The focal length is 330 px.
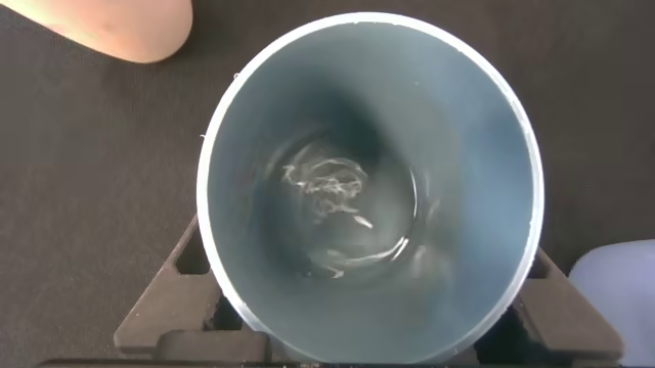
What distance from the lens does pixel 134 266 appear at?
0.18m

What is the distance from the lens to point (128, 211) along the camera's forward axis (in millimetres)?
180

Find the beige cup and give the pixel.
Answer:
(113,26)

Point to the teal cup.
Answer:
(368, 92)

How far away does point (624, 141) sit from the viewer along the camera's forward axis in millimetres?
188

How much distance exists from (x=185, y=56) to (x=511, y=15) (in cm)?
18.7

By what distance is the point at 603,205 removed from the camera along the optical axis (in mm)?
185

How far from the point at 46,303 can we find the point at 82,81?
0.12m

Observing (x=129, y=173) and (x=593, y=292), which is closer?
(x=593, y=292)

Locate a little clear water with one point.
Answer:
(338,204)

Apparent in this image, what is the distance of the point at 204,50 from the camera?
0.610 ft

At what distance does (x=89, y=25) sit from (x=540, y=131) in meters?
0.23

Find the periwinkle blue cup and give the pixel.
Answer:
(619, 286)

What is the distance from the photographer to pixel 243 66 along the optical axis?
0.18m

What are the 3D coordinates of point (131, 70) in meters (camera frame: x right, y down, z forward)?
(-0.108, -0.066, 0.185)

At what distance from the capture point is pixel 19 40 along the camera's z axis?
18.6 centimetres

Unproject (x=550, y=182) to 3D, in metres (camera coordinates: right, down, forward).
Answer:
(0.127, -0.003, 0.186)

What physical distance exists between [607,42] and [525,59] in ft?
0.17

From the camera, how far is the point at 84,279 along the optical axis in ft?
0.58
